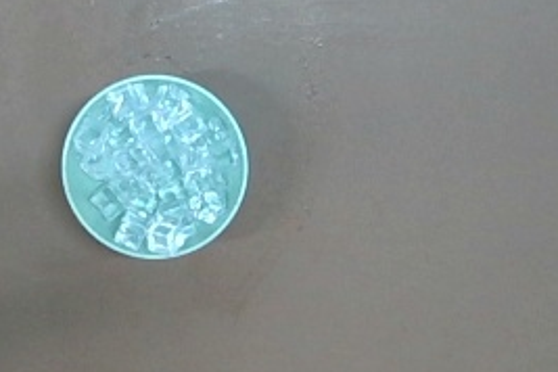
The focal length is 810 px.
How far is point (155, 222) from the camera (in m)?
0.599
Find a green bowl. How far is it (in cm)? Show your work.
Location: (93, 197)
Opposite edges: (63, 167), (247, 167)
Span in pixels = 247 - 63 = 184 px
Actual span ~ 13.3 cm
Distance = focal length * actual span / span in pixels = 810 * 13.3 / 184 = 58.5 cm
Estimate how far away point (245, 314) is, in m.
0.650
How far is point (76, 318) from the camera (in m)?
0.649
